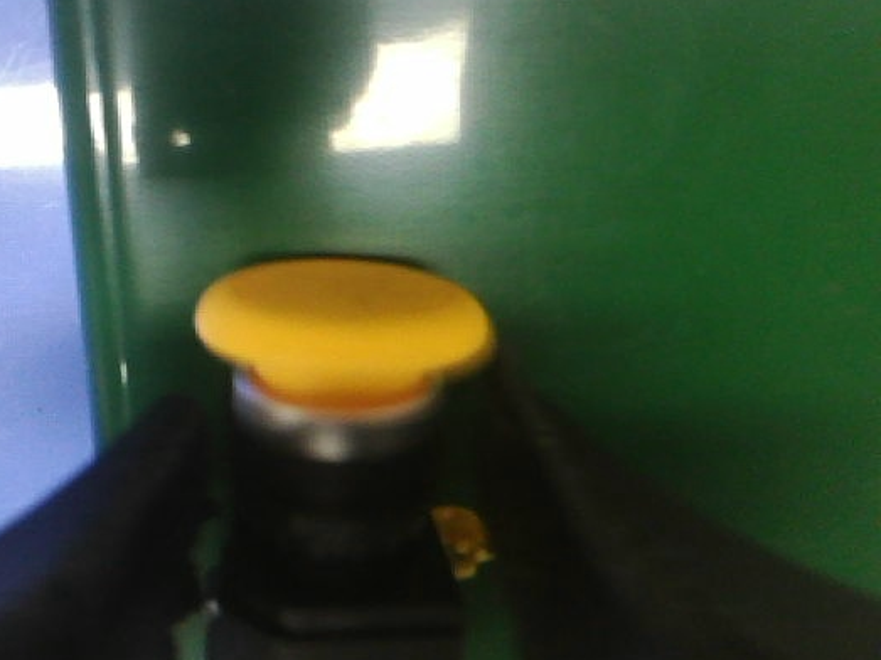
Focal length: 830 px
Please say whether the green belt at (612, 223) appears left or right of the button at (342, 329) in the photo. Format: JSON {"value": "right"}
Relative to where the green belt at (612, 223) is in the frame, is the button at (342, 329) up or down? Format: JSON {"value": "down"}
